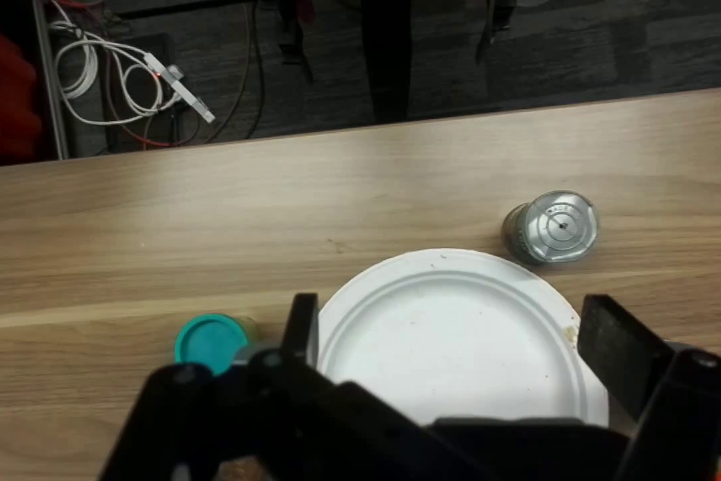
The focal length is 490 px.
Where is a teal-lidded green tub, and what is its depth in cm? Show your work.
Pixel: (212, 343)
Edge pixels: (177, 336), (244, 349)
Size in pixels = √((244 - 177)² + (349 - 336)²) = 68 px
Real size ≈ 4.6 cm
Distance = focal length · real size / size in pixels = 490 · 4.6 / 68 = 33.1 cm
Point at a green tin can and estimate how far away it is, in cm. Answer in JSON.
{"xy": [554, 226], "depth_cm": 29.8}
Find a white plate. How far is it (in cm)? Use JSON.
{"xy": [457, 348], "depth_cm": 36.0}
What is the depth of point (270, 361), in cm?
11.3
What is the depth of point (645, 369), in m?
0.125
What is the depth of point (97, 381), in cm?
38.5
